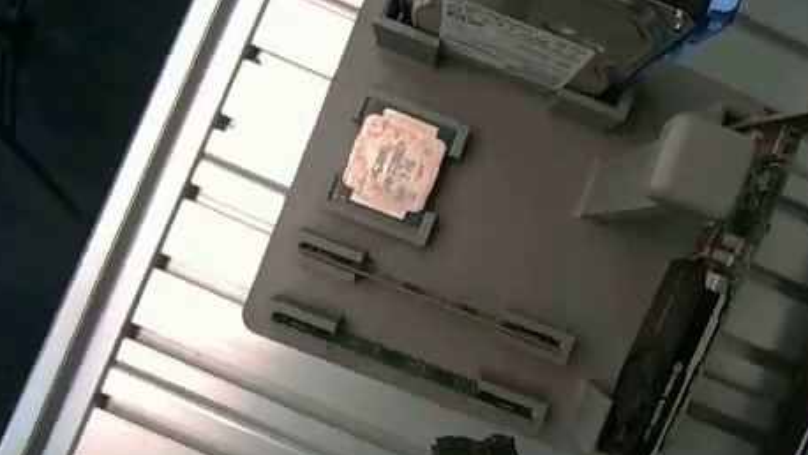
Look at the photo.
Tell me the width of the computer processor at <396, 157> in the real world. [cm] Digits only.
4.4
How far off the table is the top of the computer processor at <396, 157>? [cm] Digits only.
2.0
